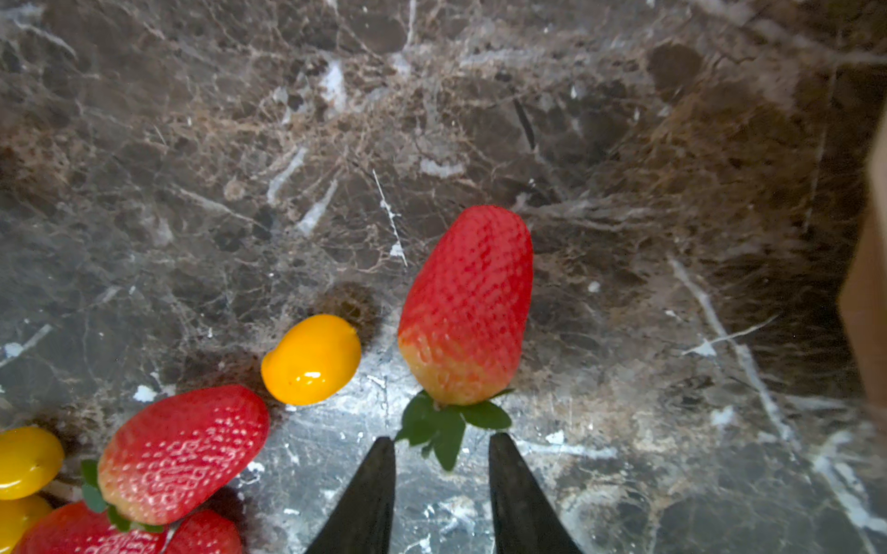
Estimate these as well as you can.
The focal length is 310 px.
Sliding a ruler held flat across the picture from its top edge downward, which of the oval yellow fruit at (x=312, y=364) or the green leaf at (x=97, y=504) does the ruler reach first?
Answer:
The oval yellow fruit.
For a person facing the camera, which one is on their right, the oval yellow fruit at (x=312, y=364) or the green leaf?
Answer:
The green leaf.
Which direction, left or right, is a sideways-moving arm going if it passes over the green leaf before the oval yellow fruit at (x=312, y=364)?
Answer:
Right.
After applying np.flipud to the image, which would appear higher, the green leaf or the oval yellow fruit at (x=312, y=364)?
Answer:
The green leaf.
